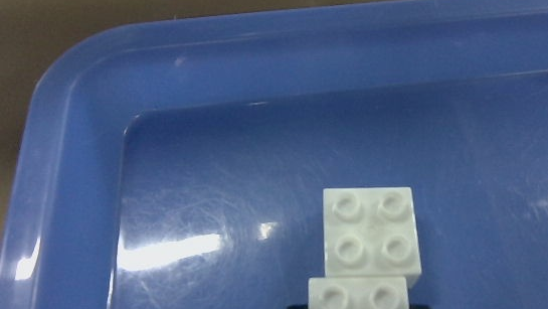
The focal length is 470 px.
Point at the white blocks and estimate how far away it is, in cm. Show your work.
Location: (368, 232)
Endpoints: (324, 236), (417, 236)
Span in the image = 417 − 324 = 93 px
Actual span ≈ 3.2 cm
Depth = focal length × actual span / span in the image = 470 × 3.2 / 93 = 16.2 cm
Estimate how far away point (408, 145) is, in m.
0.199
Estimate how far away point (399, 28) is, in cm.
19.5
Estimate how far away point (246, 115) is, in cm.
20.7
